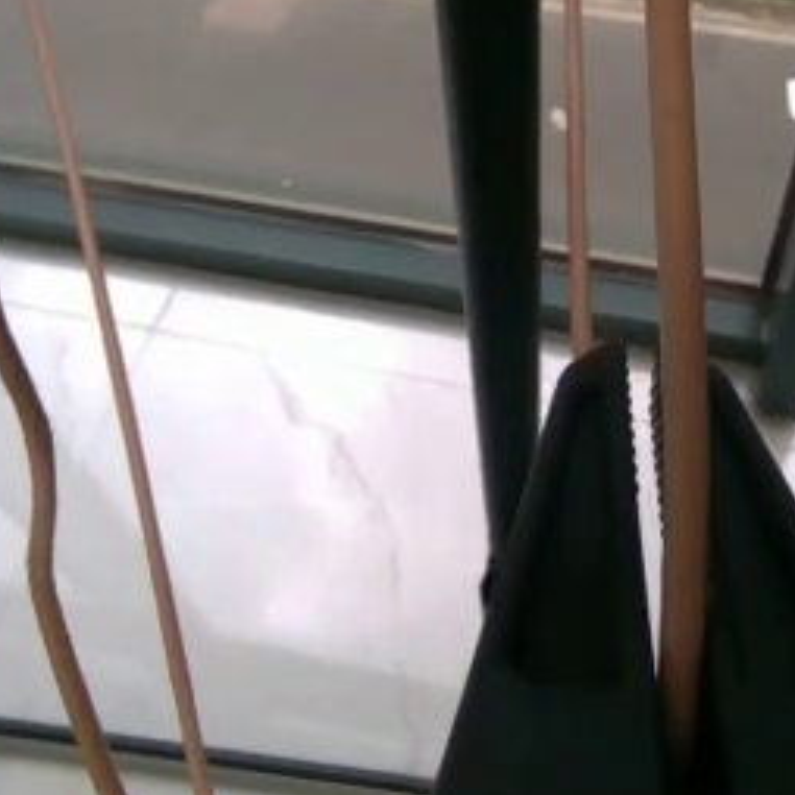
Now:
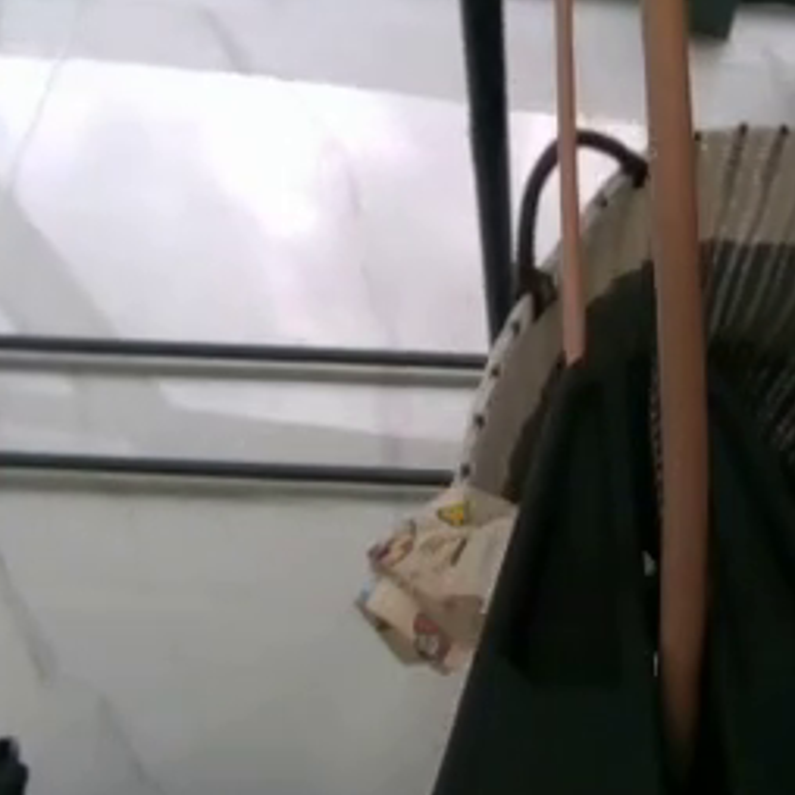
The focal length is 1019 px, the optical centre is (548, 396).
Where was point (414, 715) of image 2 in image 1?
out of view
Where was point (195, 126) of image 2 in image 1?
[240, 482]
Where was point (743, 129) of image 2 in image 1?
out of view
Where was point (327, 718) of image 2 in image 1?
out of view
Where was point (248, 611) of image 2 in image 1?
out of view
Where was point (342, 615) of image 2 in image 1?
out of view
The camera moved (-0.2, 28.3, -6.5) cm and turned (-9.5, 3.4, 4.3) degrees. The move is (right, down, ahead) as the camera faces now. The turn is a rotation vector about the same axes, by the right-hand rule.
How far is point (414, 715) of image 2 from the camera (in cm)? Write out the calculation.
In image 1: out of view, so can't triangulate
Depth by eye ≈ 104.3 cm
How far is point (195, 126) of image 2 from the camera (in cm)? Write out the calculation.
In image 1: (240, 482)
Lens distortion: small
With the camera's turn undone = (240, 482) rotated by (9.5, -3.4, -4.3) degrees = (175, 338)
Disparity in y = 338 − 126 = 212 px
Pixels from centre = 338 − 396 = -58 px
Depth = (focal length × move down − pixels from centre × move ahead) / disparity = (1019 × 28.3 − (-58) × (-6.5)) / 212 = (28837.7 − 377) / 212 = 28460.7 / 212 = 134.2 cm
